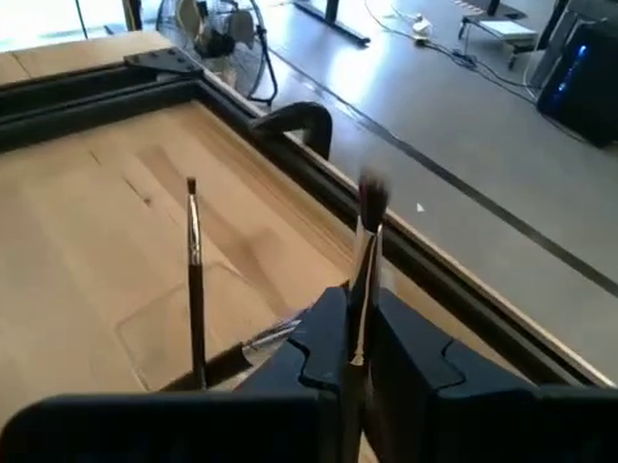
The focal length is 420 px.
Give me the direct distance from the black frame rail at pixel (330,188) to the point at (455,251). Measured point to point, the black frame rail at pixel (330,188) and the point at (455,251) are 1.29 m apart.
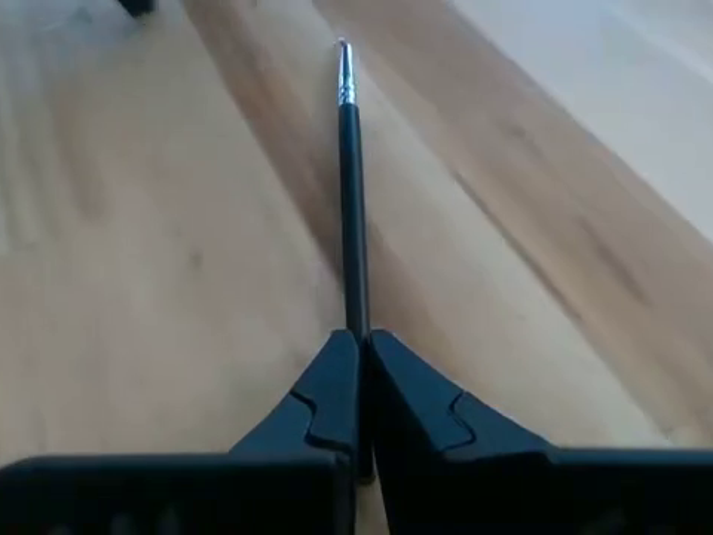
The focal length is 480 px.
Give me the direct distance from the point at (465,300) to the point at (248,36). Measured point to point, the point at (465,300) and the point at (248,36) are 0.10 m apart.
